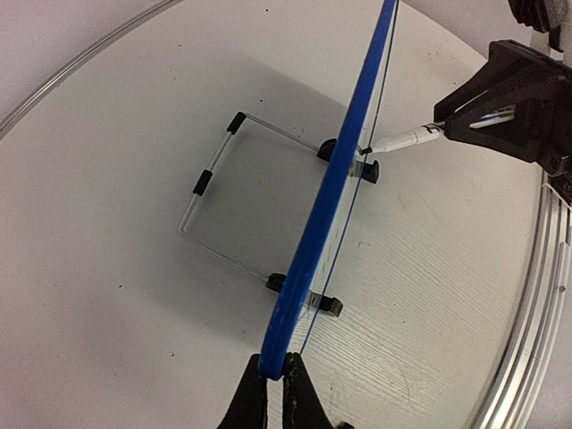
Prompt: Estimate how far the surface at (x=507, y=367) lies from the surface at (x=121, y=262) in the physical scene.
Response: 467 mm

Prompt: farther from camera: the surface at (x=273, y=370) or the surface at (x=121, y=262)?
Response: The surface at (x=121, y=262)

Prompt: Tell which is farther away: the surface at (x=234, y=129) or the surface at (x=344, y=312).
Response: The surface at (x=234, y=129)

Prompt: What's the range from the camera to the surface at (x=507, y=367)?
Response: 270 mm

Prompt: How far is the surface at (x=54, y=264) from where the picture was taken?
Response: 258 mm

